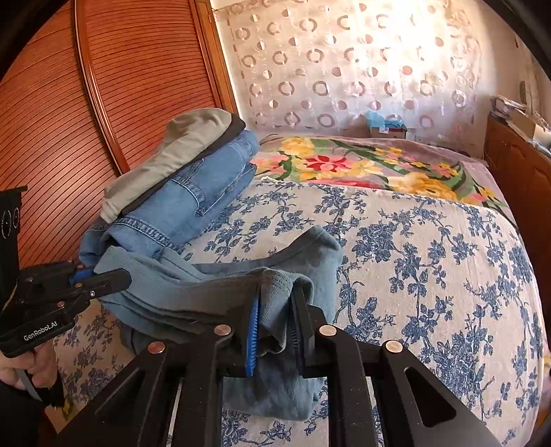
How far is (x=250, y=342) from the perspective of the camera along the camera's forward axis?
7.4cm

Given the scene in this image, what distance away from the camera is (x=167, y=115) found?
0.921m

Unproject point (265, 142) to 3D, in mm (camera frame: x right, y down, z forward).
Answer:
(-55, -467, 1236)

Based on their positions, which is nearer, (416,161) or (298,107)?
(416,161)

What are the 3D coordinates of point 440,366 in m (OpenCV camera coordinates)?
(0.135, 0.113, 0.116)

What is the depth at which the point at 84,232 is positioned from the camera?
0.620 m

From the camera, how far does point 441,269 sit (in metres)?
0.186

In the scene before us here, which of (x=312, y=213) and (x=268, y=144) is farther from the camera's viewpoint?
(x=268, y=144)

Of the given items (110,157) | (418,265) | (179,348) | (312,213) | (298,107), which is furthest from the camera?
(298,107)

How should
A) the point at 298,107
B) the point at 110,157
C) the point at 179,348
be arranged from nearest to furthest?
the point at 179,348, the point at 110,157, the point at 298,107

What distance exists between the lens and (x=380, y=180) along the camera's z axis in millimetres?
777

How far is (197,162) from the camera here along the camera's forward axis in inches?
11.10

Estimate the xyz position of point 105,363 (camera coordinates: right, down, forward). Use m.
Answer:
(-0.198, 0.160, 0.164)

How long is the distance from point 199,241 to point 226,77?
1.942 meters

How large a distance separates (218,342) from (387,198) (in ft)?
0.985

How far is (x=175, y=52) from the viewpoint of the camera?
2.787 feet

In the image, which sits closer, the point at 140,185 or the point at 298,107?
the point at 140,185

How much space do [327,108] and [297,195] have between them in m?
1.612

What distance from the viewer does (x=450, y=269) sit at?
0.183 metres

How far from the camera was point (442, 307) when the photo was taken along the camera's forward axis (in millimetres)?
155

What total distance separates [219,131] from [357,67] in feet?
5.430

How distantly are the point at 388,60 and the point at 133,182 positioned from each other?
1.857m

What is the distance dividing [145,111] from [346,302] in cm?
106.6
